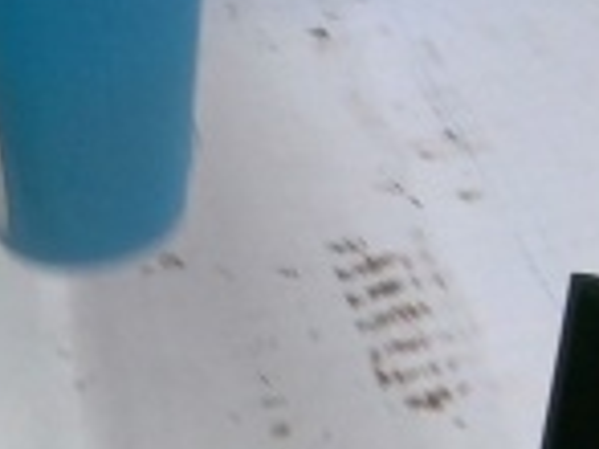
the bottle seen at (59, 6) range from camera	11.0 cm
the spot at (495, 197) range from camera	37.9 cm
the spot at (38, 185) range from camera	12.6 cm
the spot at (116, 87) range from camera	12.1 cm
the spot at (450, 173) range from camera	38.2 cm
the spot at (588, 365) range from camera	10.1 cm
